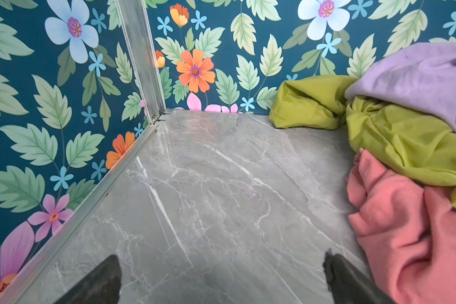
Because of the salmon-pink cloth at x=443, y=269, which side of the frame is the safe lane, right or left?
Left
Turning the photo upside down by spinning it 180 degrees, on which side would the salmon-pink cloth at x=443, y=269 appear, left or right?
Left
